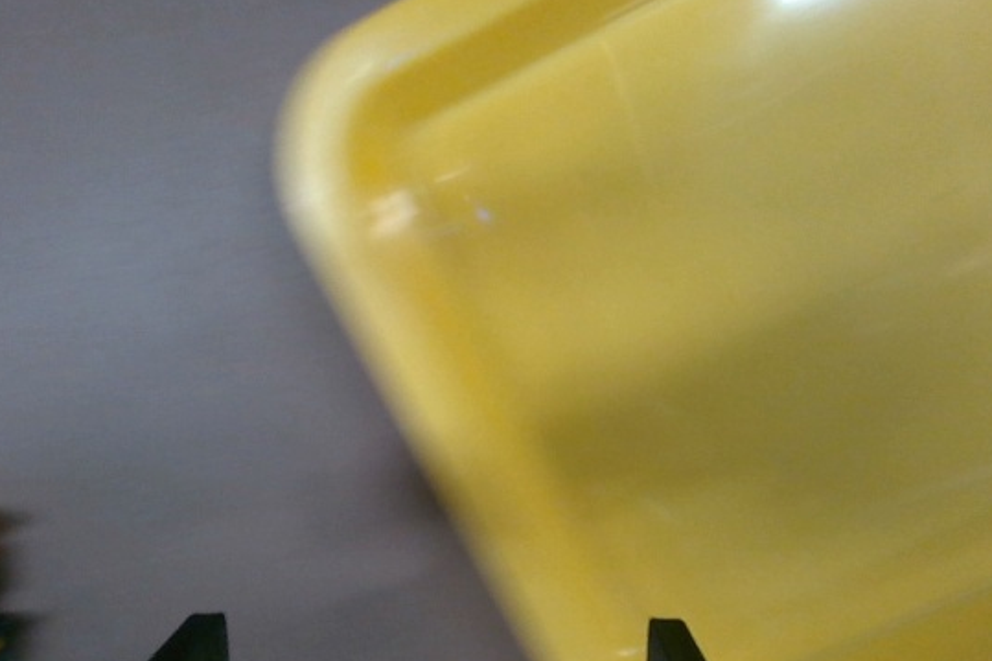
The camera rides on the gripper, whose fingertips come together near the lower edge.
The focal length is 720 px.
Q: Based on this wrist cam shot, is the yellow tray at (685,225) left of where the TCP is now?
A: no
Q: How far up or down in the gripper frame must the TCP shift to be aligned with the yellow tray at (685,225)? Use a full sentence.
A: The TCP, moving up or down in the tool frame to center on the yellow tray at (685,225), needs to go 98 millimetres up.
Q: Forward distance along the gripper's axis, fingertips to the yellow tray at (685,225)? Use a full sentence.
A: The along-axis distance from the fingertips to the yellow tray at (685,225) works out to 57 millimetres.
